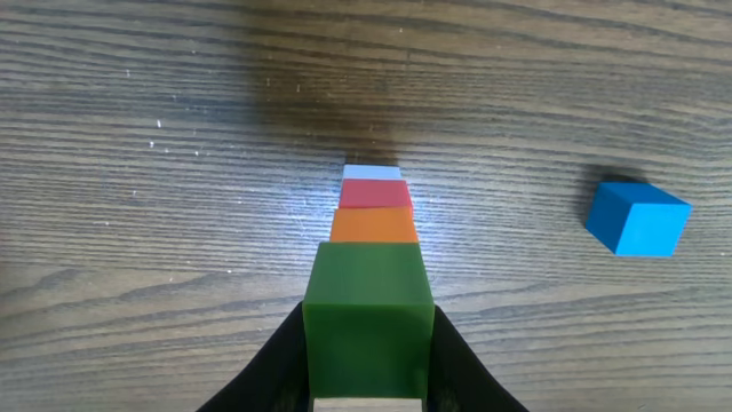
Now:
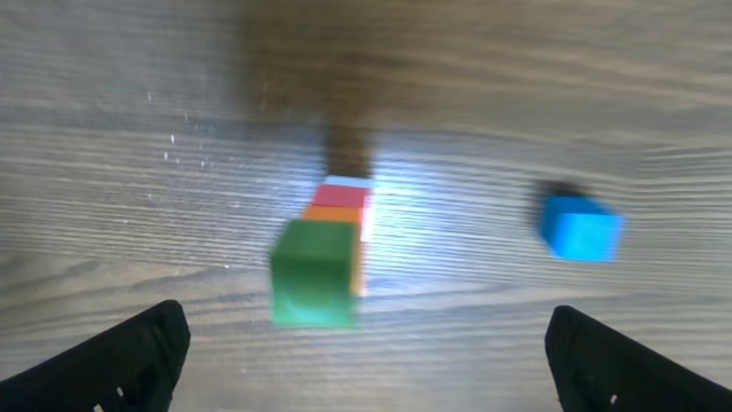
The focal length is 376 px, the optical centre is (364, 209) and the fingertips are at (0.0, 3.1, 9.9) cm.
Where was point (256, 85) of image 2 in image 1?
[259, 57]
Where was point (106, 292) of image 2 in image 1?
[89, 304]
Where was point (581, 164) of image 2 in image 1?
[639, 145]
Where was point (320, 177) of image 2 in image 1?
[337, 167]
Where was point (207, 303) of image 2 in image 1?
[208, 313]
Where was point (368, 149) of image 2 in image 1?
[393, 132]
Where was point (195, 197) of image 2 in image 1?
[188, 193]
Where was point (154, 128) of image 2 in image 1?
[136, 112]
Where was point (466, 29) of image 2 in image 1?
out of view
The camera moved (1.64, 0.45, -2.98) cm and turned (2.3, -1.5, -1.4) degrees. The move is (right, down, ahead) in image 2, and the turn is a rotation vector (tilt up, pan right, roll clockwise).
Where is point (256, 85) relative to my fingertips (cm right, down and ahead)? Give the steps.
In image 1: (259, 57)
Lens distortion: small
Corrected for the turn = (259, 57) rotated by (-2.3, 1.5, 1.4) degrees = (275, 73)
Parallax in x = 275 - 256 = 19 px
Pixels from centre = 275 - 364 = -89 px
Depth = (focal length * move right - pixels from centre * move ahead) / parallax = (376 * 1.64 - (-89) * (-2.98)) / 19 = (616.64 - 265.22) / 19 = 351.42 / 19 = 18.5 cm
Right of the camera = (x - centre x) * depth / focal length = (256 - 364) * 18.5 / 376 = -5.3 cm
Down from the camera = (y - centre y) * depth / focal length = (85 - 209) * 18.5 / 376 = -6.1 cm
From the fingertips = (right, down, depth) - fingertips = (-5.3, -6.1, 18.5) - (0.0, 3.1, 9.9) = (-5.3, -9.2, 8.6) cm
Is that point where the fingertips would close? no
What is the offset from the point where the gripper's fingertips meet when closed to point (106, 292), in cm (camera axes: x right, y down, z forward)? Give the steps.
In image 1: (89, 304)
Lens distortion: small
Corrected for the turn = (89, 304) rotated by (-2.3, 1.5, 1.4) degrees = (99, 312)
Parallax in y = 312 - 292 = 20 px
Pixels from centre = 312 - 209 = 103 px
Depth = (focal length * move down - pixels from centre * move ahead) / parallax = (376 * 0.45 - 103 * (-2.98)) / 20 = (169.2 - (-306.94)) / 20 = 476.14 / 20 = 23.8 cm
Right of the camera ≈ -16.5 cm
Down from the camera ≈ 5.3 cm
From the fingertips = (right, down, depth) - fingertips = (-16.5, 5.3, 23.8) - (0.0, 3.1, 9.9) = (-16.5, 2.2, 13.9) cm
Is that point where the fingertips would close? no
